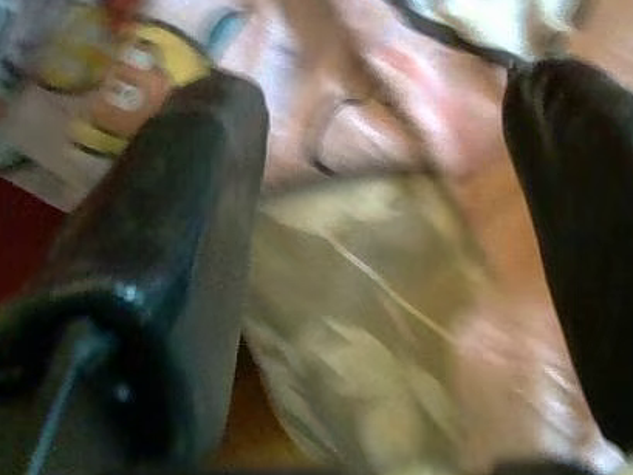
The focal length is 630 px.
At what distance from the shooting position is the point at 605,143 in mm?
67

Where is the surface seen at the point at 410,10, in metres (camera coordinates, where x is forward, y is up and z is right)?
(0.297, 0.114, 0.047)

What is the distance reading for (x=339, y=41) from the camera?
30.2 cm

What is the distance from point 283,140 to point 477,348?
0.456 ft

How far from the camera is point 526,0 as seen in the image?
0.300 m

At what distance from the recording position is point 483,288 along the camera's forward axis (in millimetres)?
271

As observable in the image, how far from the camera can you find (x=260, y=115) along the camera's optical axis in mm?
95

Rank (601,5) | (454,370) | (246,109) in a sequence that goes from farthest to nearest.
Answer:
(601,5), (454,370), (246,109)

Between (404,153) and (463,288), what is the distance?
0.236 ft

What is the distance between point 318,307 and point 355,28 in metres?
0.141

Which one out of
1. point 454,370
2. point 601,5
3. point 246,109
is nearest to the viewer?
point 246,109

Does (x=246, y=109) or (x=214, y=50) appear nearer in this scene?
(x=246, y=109)

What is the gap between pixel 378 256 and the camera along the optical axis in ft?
0.992

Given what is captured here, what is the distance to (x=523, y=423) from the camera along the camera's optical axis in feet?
0.710

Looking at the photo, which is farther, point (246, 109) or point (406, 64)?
point (406, 64)

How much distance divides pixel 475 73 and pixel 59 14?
0.254 metres

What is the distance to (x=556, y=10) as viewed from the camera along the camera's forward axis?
0.298 metres

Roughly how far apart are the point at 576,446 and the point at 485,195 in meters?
0.120

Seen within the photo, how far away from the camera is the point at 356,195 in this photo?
31.2cm

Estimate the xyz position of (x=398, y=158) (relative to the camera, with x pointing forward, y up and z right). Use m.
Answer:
(0.302, 0.039, 0.040)

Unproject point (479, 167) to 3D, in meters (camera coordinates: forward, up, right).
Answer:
(0.289, 0.033, 0.078)

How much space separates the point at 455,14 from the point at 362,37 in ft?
0.162

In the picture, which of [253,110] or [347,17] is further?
[347,17]
